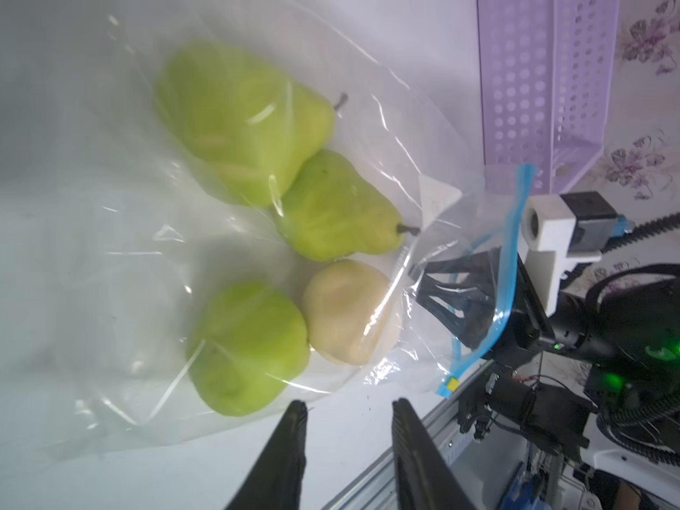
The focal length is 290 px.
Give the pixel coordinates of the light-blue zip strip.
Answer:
[507, 246]

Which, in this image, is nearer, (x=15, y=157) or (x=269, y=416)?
(x=15, y=157)

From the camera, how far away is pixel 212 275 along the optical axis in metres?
0.190

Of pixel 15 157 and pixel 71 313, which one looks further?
pixel 71 313

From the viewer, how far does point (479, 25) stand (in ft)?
1.054

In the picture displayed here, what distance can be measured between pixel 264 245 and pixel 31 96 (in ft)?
0.415

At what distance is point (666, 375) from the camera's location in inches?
8.36

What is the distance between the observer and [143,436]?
0.184 metres

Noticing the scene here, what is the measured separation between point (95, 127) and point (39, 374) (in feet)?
0.386

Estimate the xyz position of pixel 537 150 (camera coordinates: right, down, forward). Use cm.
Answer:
(23.4, -11.5, 32.6)

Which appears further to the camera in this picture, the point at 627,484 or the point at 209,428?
the point at 627,484

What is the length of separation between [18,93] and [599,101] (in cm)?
65.9

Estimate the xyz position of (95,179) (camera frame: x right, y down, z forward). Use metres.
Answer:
(-0.122, -0.035, 0.148)

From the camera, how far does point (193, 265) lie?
0.597 ft

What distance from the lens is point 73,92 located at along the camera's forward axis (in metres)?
0.138

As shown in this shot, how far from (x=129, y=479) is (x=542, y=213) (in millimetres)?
314

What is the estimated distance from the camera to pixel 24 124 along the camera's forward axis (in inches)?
5.14

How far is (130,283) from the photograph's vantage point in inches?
6.46
